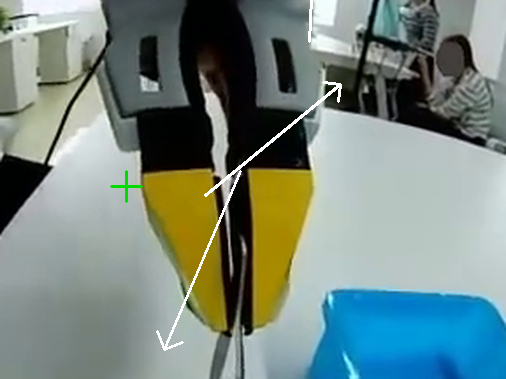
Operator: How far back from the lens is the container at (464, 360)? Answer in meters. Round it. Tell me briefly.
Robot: I'd say 0.20 meters.
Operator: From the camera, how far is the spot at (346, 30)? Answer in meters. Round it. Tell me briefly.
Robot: 3.84 meters, roughly.
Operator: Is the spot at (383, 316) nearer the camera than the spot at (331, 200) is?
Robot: yes
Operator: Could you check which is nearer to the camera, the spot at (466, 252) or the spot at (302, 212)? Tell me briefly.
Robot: It's the spot at (302, 212).
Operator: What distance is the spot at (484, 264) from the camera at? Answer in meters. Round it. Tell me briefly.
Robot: The depth is 0.33 meters.
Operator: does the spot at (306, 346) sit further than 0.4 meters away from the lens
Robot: no
